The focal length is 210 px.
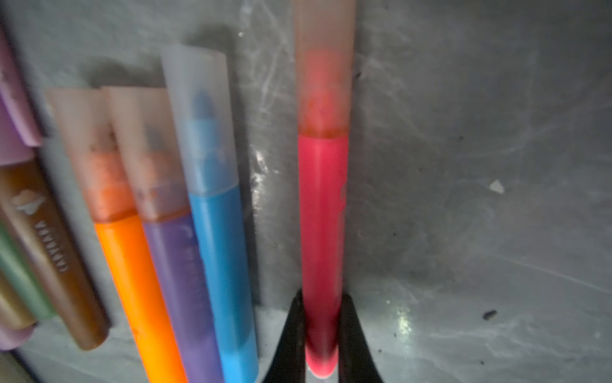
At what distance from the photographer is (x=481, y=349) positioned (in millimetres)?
104

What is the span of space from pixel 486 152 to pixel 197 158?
3.47 inches

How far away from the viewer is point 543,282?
0.292 feet

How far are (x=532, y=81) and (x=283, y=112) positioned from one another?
2.85 inches

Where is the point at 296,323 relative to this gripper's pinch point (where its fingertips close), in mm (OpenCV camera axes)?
(-7, -5, -19)

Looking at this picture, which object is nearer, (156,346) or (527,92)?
(527,92)

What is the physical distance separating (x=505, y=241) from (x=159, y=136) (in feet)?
0.41

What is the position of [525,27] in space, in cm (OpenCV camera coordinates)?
(5.5, -3.9, 5.7)

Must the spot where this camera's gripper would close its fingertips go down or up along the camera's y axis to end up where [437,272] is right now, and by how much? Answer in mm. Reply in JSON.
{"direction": "up", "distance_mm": 17}

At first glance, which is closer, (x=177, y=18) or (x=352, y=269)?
(x=177, y=18)

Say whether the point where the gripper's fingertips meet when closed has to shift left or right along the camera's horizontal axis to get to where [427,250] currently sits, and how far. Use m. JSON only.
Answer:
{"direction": "right", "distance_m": 0.042}

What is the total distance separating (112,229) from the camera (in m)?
0.07

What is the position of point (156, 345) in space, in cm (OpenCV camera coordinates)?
(-6.5, 5.9, 8.4)

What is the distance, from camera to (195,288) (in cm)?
7.8

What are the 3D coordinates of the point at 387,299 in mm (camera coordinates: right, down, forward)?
(29, 46, 92)

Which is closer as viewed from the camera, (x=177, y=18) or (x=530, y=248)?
(x=177, y=18)

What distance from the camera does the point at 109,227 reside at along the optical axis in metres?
0.07

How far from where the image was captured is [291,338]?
0.07 meters

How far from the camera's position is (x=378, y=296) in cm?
9.1

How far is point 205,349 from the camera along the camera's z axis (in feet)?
0.28

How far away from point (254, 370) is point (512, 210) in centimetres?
11.9

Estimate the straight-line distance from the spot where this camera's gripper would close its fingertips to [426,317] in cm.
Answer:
4.8

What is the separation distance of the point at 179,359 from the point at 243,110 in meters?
0.10

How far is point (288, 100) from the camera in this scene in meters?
0.06
